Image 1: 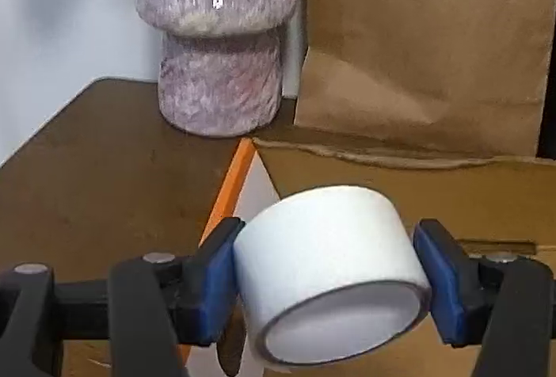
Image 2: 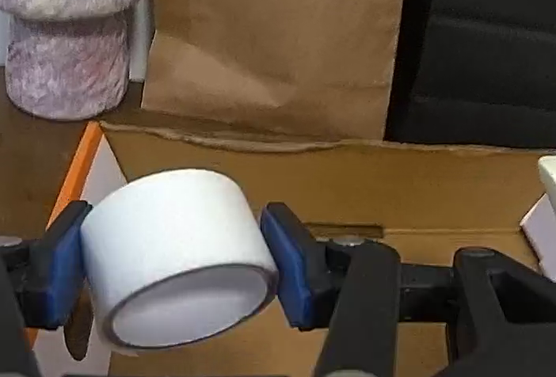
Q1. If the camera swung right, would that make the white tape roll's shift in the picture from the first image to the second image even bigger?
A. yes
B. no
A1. A.

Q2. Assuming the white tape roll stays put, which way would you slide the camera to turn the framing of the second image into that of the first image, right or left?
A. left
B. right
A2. A.

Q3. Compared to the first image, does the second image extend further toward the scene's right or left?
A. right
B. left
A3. A.

